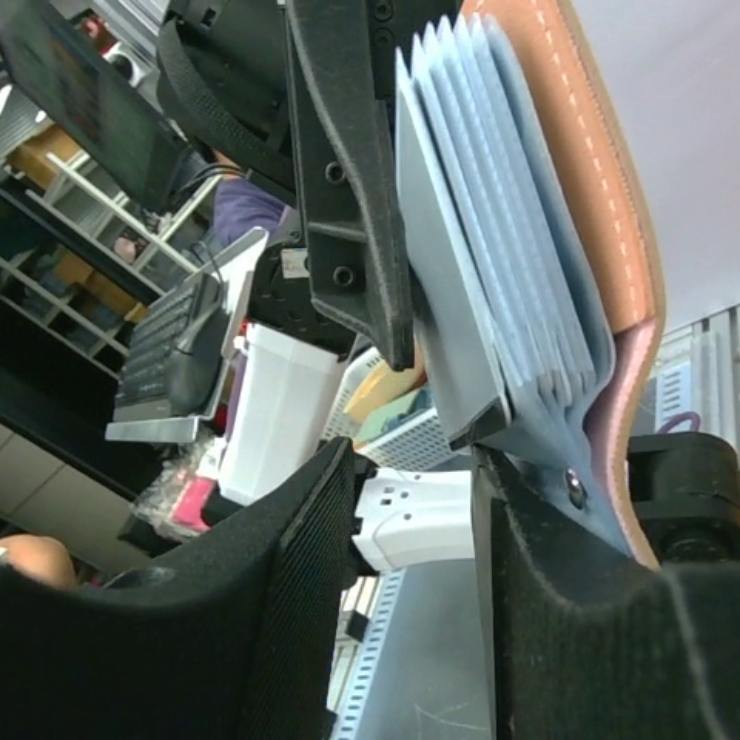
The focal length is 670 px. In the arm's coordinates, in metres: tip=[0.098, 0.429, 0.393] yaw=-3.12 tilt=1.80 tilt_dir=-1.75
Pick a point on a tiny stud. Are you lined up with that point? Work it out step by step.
Tiny stud: pixel (577, 491)
Going straight down, the gripper lands: below the image
Gap right in the image ≈ 0.032 m
Gap up in the image ≈ -0.027 m, ignoring height (the point only appears above the landing spot because of the viewpoint)
Image right, in the arm's axes = (cos(yaw), sin(yaw)) = (cos(-3.12), sin(-3.12)) = (-1.000, -0.022)
Image up, in the arm's axes = (-sin(yaw), cos(yaw)) = (0.022, -1.000)
Move = gap right × image right + gap up × image up = 0.032 × (-1.000, -0.022) + (-0.027) × (0.022, -1.000) = (-0.033, 0.026) m
Target = tip + move = (0.098, 0.429) + (-0.033, 0.026) = (0.065, 0.455) m
Distance to move = √((-0.033)² + 0.026²) = 0.042 m
Lined up (within 0.02 m)? 0.042 ≥ 0.02, so no
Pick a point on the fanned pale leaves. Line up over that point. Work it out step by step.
Fanned pale leaves: pixel (487, 232)
Going straight down, the gripper lands: below the image
Gap right in the image ≈ 0.047 m
Gap up in the image ≈ -0.010 m, ignoring height (the point only appears above the landing spot because of the viewpoint)
Image right, in the arm's axes = (cos(yaw), sin(yaw)) = (cos(-3.12), sin(-3.12)) = (-1.000, -0.022)
Image up, in the arm's axes = (-sin(yaw), cos(yaw)) = (0.022, -1.000)
Move = gap right × image right + gap up × image up = 0.047 × (-1.000, -0.022) + (-0.010) × (0.022, -1.000) = (-0.047, 0.009) m
Target = tip + move = (0.098, 0.429) + (-0.047, 0.009) = (0.051, 0.438) m
Distance to move = √((-0.047)² + 0.009²) = 0.048 m
Lined up before the move (within 0.02 m)? 0.048 ≥ 0.02, so no
